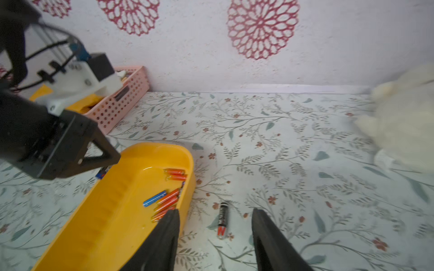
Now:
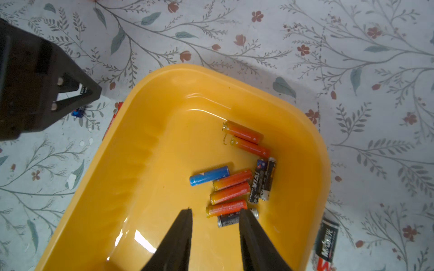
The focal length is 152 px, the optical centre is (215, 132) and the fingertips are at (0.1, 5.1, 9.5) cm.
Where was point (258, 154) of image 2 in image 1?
[183, 179]
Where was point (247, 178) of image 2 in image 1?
[176, 193]
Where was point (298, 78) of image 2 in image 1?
[204, 141]
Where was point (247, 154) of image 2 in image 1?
[177, 181]
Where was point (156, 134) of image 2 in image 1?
[128, 184]
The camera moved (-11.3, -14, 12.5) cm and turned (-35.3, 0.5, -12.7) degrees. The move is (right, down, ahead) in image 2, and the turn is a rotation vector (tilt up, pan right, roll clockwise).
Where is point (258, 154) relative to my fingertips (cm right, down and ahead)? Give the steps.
Match in image 1: (183, 179)
Lens distortion: small
Without the rotation = (183, 179) rotated by (35.3, -0.5, 12.7) degrees = (182, 74)
Parallax in y = 74 - 154 = -80 px
Pixels from centre = 74 - 132 = -58 px
Depth = (focal length * move down - pixels from centre * move ahead) / parallax = (152 * (-14) - (-58) * 12.5) / (-80) = (-2128 - (-725)) / (-80) = -1403 / (-80) = 17.5 cm
Right of the camera ~ 5.1 cm
Down from the camera ~ 2.3 cm
Offset = (right, down, depth) - fingertips = (5.1, 2.3, 17.5) - (0.1, 5.1, 9.5) = (5.0, -2.8, 8.0) cm
Between the fingers? no
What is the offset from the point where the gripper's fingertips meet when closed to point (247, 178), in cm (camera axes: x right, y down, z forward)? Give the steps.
Match in image 1: (176, 193)
Lens distortion: small
Without the rotation = (176, 193) rotated by (35.3, -0.5, 12.7) degrees = (174, 86)
Parallax in y = 86 - 178 = -92 px
Pixels from centre = 86 - 132 = -46 px
Depth = (focal length * move down - pixels from centre * move ahead) / parallax = (152 * (-14) - (-46) * 12.5) / (-92) = (-2128 - (-575)) / (-92) = -1553 / (-92) = 16.9 cm
Right of the camera ~ 3.6 cm
Down from the camera ~ 4.8 cm
Offset = (right, down, depth) - fingertips = (3.6, 4.8, 16.9) - (0.1, 5.1, 9.5) = (3.5, -0.3, 7.4) cm
Between the fingers? no
